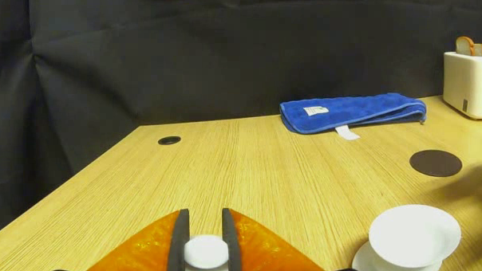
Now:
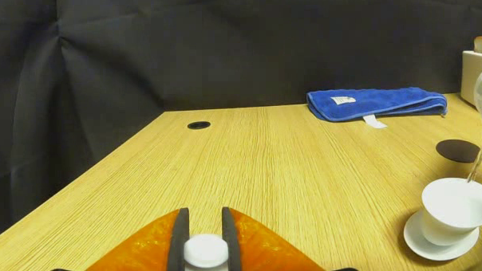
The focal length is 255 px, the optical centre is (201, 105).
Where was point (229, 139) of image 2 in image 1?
[196, 154]
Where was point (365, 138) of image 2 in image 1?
[334, 151]
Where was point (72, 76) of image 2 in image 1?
[47, 92]
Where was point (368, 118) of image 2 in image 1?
[340, 129]
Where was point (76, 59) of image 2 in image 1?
[50, 76]
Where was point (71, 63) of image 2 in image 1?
[46, 80]
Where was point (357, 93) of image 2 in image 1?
[331, 102]
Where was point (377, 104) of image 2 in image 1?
[351, 114]
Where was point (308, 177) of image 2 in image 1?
[267, 195]
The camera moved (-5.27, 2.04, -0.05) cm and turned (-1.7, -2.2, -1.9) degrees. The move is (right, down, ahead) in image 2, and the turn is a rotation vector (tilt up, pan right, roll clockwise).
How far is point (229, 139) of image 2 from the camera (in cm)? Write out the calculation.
In image 1: (196, 154)
Lens distortion: too large to triangulate
Depth by eye ≈ 52.8 cm
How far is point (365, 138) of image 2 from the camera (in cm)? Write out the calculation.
In image 1: (334, 151)
Lens distortion: too large to triangulate
Depth by eye ≈ 41.5 cm
